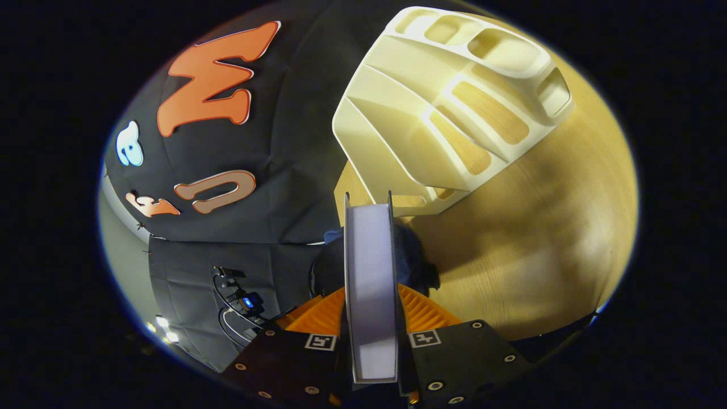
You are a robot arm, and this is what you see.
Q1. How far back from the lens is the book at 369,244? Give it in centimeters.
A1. approx. 12.2 cm

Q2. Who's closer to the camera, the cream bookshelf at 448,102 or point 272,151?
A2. the cream bookshelf at 448,102

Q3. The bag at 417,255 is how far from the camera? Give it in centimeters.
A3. approx. 33.7 cm

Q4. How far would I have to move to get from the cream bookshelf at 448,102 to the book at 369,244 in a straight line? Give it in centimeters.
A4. approx. 33.8 cm

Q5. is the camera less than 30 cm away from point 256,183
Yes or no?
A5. no

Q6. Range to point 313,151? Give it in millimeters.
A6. approx. 604 mm

